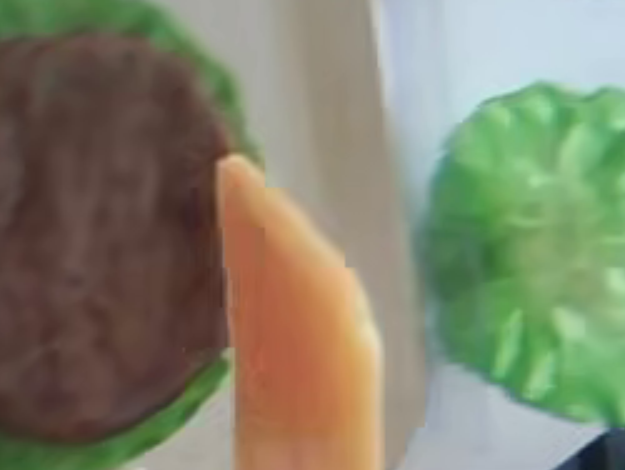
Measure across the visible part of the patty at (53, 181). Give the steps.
Real size ~ 8.7 cm
Opposite edges: (50, 441), (55, 38)
Size in pixels = sqrt((55 - 50)**2 + (441 - 38)**2) = 403 px
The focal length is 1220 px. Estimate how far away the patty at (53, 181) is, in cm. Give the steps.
Distance = focal length * real size / size in pixels = 1220 * 8.7 / 403 = 26.3 cm
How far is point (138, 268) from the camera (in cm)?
28.0
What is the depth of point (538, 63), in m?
0.440
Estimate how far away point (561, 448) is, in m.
0.501
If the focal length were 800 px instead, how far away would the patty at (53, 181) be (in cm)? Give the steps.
Distance = focal length * real size / size in pixels = 800 * 8.7 / 403 = 17.3 cm
